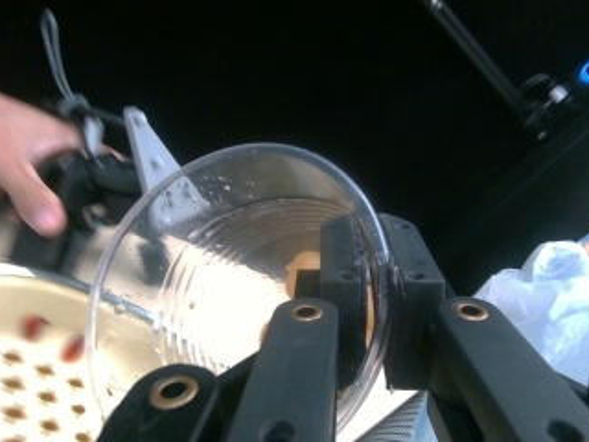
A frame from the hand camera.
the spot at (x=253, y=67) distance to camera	107.0 cm
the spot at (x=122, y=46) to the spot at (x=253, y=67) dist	31.4 cm
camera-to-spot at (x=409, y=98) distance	112.7 cm
